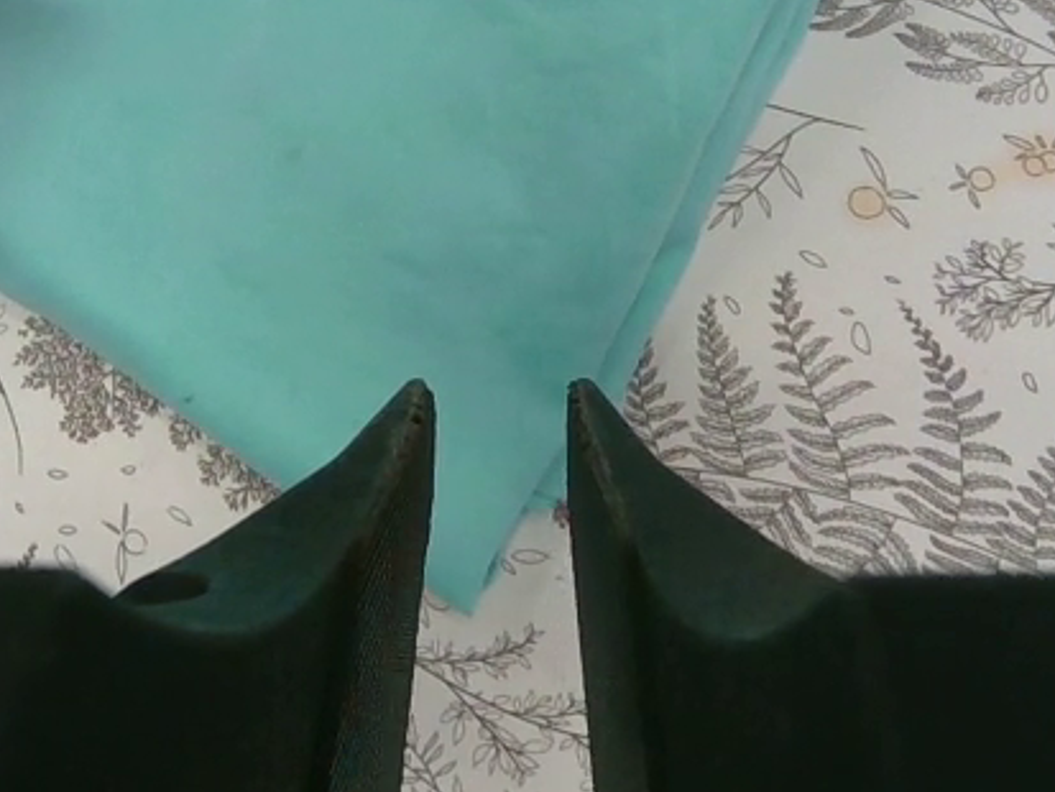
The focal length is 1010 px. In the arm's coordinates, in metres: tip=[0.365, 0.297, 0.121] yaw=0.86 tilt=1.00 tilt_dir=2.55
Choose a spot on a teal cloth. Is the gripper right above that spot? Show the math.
Teal cloth: at (343, 39)
Spot straight below the gripper: (576, 400)
Offset right in the picture ≈ -0.053 m
Offset up in the picture ≈ 0.086 m
Picture right, in the arm's axes = (cos(yaw), sin(yaw)) = (cos(0.86), sin(0.86)) = (0.652, 0.758)
Picture up, in the arm's axes = (-sin(yaw), cos(yaw)) = (-0.758, 0.652)
Move = offset right * picture right + offset up * picture up = -0.053 * (0.652, 0.758) + 0.086 * (-0.758, 0.652) = (-0.100, 0.016) m
New position = tip + move = (0.365, 0.297) + (-0.100, 0.016) = (0.265, 0.313) m
Length of the move = sqrt((-0.100)^2 + 0.016^2) = 0.101 m
Lined up (within 0.02 m)? 0.101 >= 0.02, so no
